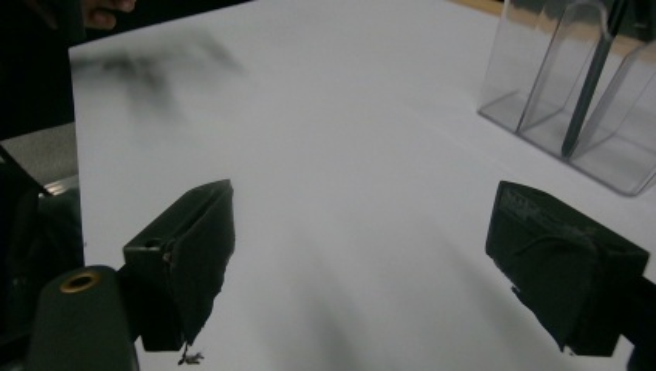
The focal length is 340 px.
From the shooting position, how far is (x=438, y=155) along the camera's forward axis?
0.844 ft

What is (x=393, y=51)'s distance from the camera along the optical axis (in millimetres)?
386

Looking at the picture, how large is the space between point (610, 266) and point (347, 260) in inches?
5.79

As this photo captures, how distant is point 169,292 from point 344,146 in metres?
0.221

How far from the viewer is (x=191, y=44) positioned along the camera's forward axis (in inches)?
17.78

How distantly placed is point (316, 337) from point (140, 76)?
0.375 m

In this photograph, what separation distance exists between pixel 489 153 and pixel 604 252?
8.21 inches

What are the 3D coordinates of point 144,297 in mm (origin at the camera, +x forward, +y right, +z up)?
(65, -36, -22)

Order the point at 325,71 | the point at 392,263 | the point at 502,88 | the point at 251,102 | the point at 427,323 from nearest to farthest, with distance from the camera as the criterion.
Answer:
the point at 427,323, the point at 392,263, the point at 502,88, the point at 251,102, the point at 325,71

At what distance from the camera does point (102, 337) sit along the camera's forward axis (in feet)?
0.162

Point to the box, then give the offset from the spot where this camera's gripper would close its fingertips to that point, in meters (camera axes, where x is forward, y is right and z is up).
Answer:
[577, 93], offset (0.101, 0.151, 0.065)

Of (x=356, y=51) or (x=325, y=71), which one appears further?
(x=356, y=51)

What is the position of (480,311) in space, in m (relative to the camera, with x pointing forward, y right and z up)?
(0.172, 0.079, -0.065)

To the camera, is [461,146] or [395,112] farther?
[395,112]

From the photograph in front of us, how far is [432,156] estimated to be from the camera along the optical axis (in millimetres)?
257

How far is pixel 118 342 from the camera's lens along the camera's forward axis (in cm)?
4.9

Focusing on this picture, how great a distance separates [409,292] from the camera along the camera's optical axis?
0.183 metres

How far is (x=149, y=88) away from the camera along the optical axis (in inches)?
14.72
